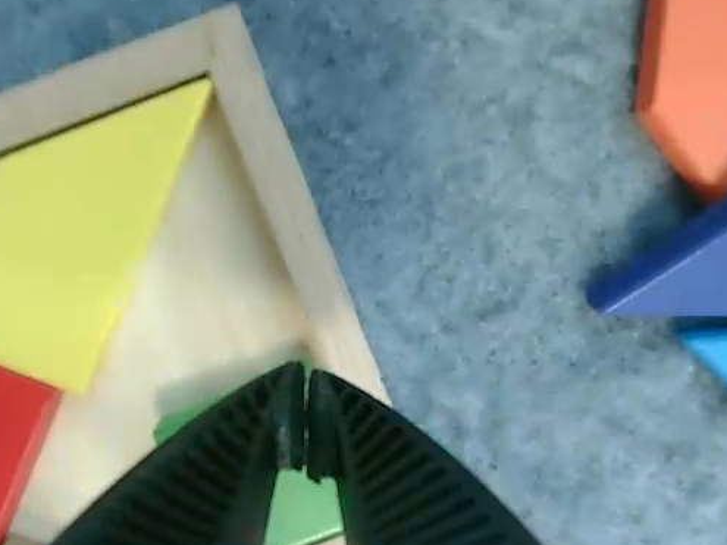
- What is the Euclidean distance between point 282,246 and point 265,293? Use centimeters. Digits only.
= 1.1
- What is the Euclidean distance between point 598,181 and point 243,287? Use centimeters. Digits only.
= 8.3
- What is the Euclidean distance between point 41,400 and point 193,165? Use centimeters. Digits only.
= 5.7
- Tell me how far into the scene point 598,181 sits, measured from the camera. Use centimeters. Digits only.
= 15.1
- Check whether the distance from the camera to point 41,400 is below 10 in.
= yes
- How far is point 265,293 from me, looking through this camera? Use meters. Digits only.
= 0.144
